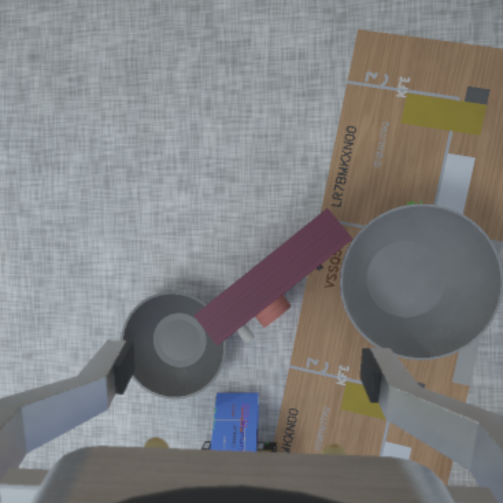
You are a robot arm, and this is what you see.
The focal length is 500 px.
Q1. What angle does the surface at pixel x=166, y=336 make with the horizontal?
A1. approx. 0 deg

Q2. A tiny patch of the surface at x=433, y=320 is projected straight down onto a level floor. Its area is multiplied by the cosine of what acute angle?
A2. approx. 45 deg

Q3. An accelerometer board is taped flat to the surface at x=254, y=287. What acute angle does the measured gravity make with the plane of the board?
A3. approx. 90 deg

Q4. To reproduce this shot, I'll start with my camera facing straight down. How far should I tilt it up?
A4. approx. 5 deg

